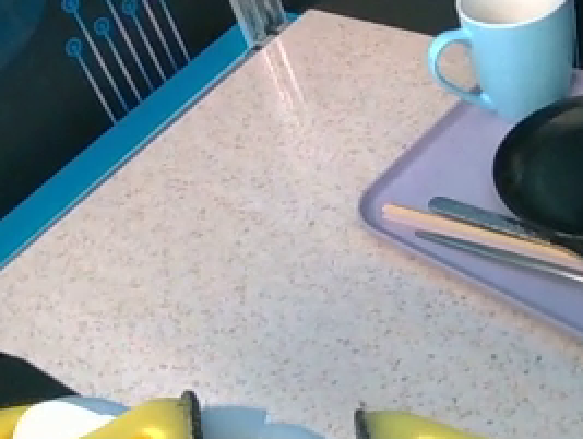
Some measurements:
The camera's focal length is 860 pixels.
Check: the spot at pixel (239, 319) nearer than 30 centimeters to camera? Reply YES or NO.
NO.
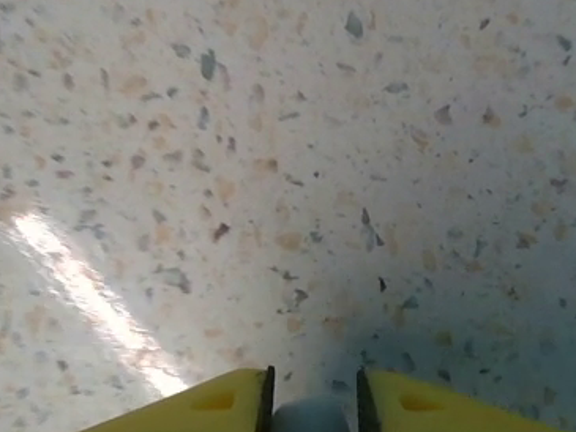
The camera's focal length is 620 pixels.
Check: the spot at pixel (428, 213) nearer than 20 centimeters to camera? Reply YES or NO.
YES.
